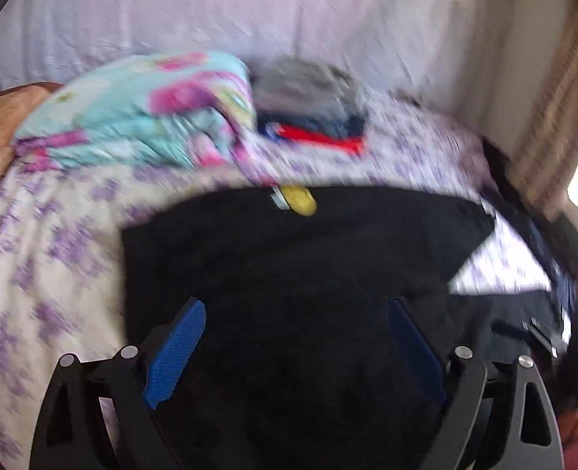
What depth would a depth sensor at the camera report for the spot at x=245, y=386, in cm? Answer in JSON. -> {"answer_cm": 15.1}
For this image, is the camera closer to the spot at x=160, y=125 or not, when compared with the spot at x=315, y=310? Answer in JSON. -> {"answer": false}
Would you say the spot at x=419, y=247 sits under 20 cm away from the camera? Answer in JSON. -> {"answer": false}
